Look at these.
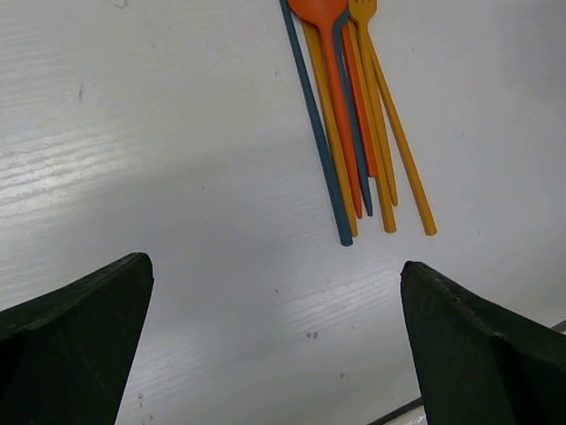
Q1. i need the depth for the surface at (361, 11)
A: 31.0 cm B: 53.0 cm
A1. A: 31.0 cm

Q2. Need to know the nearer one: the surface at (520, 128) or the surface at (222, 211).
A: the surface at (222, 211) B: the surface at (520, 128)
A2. A: the surface at (222, 211)

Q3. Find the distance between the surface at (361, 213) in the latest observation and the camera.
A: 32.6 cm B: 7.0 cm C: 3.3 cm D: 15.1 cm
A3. A: 32.6 cm

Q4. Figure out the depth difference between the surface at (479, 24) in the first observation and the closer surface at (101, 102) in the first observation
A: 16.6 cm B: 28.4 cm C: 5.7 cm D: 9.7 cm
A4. D: 9.7 cm

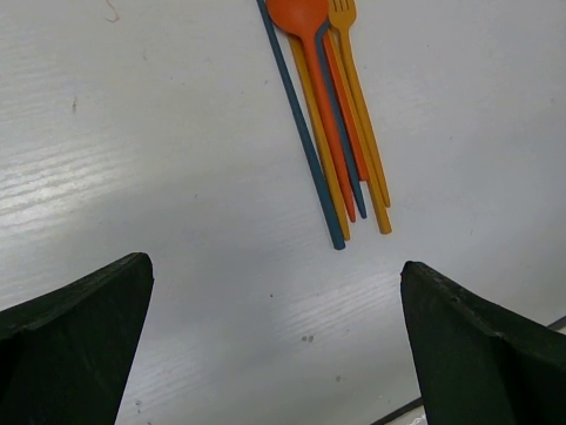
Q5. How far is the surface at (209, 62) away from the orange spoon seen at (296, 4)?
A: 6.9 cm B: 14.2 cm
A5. A: 6.9 cm

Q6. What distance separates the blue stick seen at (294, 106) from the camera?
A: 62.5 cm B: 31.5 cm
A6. B: 31.5 cm

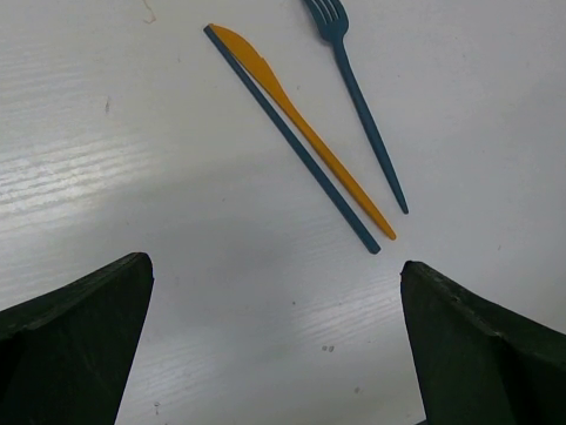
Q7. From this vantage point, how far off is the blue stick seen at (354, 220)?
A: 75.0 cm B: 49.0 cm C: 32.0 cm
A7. C: 32.0 cm

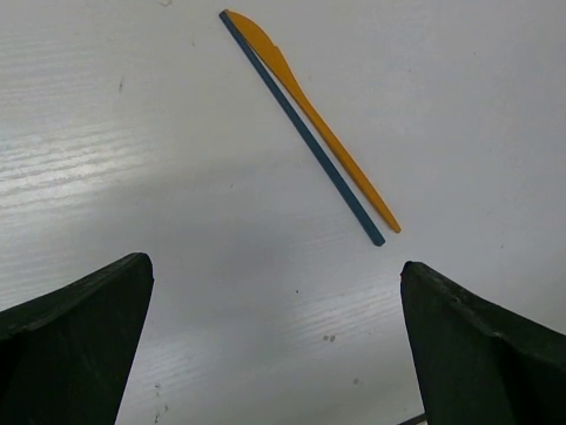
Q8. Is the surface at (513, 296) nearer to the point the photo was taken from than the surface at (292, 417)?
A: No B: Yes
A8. A: No

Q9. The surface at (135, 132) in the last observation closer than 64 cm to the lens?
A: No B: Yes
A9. B: Yes

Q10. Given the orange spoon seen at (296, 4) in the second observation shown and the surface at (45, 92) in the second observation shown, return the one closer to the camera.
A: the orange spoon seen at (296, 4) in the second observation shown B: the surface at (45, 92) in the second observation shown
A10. B: the surface at (45, 92) in the second observation shown

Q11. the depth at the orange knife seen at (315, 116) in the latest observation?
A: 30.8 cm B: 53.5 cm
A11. A: 30.8 cm

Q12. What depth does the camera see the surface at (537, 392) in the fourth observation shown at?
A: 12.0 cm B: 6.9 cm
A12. B: 6.9 cm

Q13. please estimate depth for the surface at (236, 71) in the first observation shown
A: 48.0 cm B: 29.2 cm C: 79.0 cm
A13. B: 29.2 cm

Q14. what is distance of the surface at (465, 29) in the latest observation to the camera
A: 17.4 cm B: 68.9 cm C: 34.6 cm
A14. C: 34.6 cm

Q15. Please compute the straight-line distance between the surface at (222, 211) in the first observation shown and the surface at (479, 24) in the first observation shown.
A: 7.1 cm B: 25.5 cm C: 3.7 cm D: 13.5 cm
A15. B: 25.5 cm

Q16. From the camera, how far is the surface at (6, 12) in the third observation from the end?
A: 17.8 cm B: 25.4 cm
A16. B: 25.4 cm

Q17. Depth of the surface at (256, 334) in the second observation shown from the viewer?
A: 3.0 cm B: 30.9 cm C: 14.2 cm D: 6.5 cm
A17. B: 30.9 cm

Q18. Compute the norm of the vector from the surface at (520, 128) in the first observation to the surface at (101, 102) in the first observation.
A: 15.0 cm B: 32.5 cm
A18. B: 32.5 cm

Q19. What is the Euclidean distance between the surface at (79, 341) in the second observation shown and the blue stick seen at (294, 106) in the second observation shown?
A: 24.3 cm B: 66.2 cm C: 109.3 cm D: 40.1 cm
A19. A: 24.3 cm

